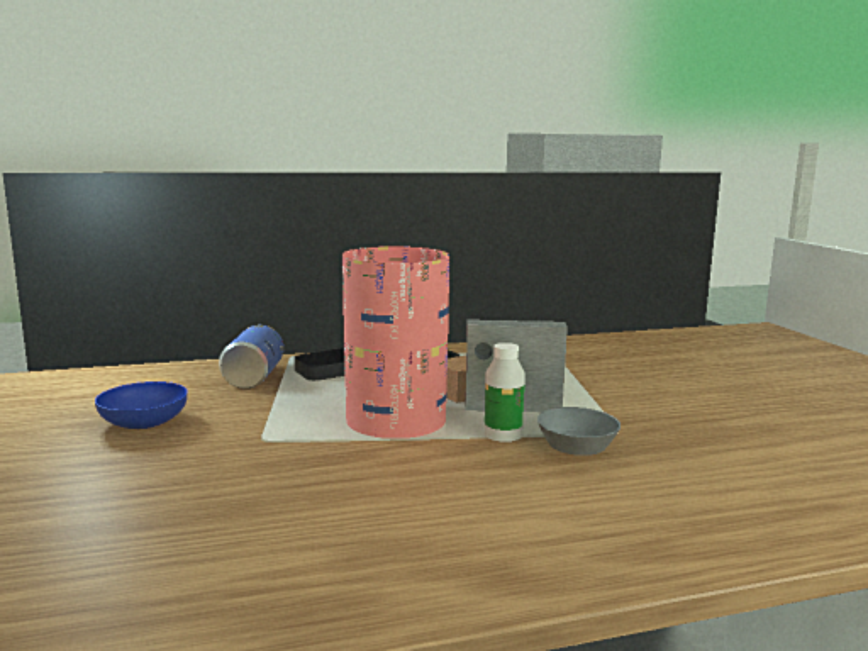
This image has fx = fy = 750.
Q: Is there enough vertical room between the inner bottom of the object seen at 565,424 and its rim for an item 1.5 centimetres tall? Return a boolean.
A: true
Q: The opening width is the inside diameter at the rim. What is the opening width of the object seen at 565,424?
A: 9.7 centimetres
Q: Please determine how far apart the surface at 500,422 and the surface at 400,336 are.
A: 16.6 centimetres
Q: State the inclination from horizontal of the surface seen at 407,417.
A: 89 deg
